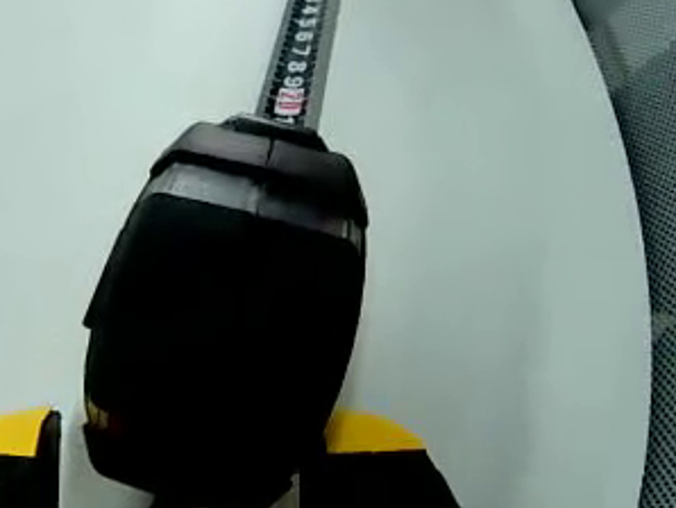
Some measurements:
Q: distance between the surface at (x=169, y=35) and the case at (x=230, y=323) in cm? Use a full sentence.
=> The direct distance between the surface at (x=169, y=35) and the case at (x=230, y=323) works out to 17.9 centimetres.
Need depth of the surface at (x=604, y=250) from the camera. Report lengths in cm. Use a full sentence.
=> The z-distance from the camera to the surface at (x=604, y=250) is 21.6 centimetres.
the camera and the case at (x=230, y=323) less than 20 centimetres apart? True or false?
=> true
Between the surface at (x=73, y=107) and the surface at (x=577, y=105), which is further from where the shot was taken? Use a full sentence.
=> In terms of distance to the camera, between the surface at (x=577, y=105) and the surface at (x=73, y=107) the larger belongs to the surface at (x=577, y=105).
